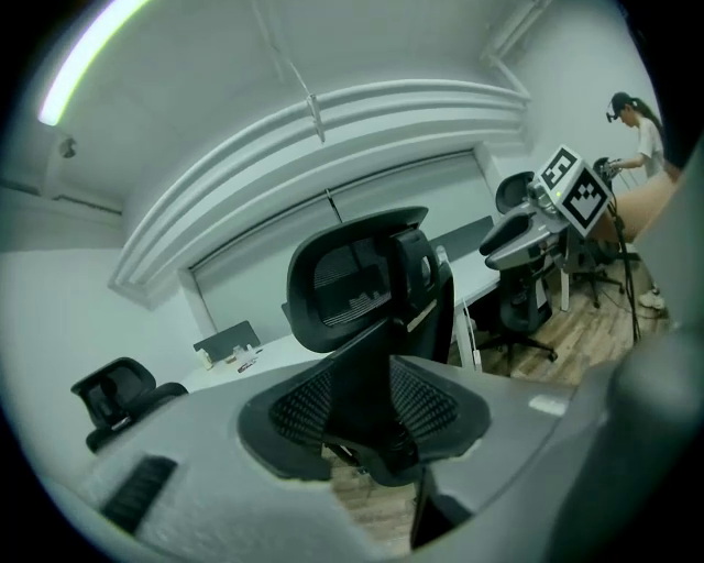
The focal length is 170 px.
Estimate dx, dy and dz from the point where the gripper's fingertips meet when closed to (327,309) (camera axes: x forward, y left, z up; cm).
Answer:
(13.5, 4.9, 0.9)

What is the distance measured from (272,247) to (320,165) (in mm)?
839

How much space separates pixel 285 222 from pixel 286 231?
8.3 centimetres

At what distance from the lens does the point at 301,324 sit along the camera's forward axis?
235mm

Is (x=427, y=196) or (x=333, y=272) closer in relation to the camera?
(x=333, y=272)

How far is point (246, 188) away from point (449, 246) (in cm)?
166.9

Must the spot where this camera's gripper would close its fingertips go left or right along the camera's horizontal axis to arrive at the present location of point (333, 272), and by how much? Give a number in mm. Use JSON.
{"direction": "left", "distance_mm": 38}

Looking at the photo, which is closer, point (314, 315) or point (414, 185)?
point (314, 315)

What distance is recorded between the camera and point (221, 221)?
1.212m

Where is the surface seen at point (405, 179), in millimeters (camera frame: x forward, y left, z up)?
(1385, -473, 944)

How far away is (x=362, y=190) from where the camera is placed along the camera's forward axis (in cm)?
139.3

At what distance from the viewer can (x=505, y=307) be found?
0.694m

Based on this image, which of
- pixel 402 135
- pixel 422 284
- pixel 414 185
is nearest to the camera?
pixel 422 284

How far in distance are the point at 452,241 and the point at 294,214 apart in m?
1.370

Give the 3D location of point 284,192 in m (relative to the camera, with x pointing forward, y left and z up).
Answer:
(1.208, 0.577, 0.716)

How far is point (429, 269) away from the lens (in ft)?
0.789

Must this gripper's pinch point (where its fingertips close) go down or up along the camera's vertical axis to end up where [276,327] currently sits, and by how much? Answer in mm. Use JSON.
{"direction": "down", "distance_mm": 407}

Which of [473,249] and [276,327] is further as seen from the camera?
[276,327]

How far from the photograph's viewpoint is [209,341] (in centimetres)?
116.4

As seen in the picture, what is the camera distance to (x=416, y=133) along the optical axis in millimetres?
1139

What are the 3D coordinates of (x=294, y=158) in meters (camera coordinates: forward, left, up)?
(1.050, 0.458, 0.919)

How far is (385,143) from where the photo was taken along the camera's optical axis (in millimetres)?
1183

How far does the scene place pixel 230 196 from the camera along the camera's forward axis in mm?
1062

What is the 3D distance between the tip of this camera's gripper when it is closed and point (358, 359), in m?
0.114

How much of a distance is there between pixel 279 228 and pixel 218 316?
1.160 metres

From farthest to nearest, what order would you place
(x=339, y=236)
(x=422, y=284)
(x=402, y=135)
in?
(x=402, y=135), (x=422, y=284), (x=339, y=236)

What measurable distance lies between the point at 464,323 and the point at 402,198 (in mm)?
1197
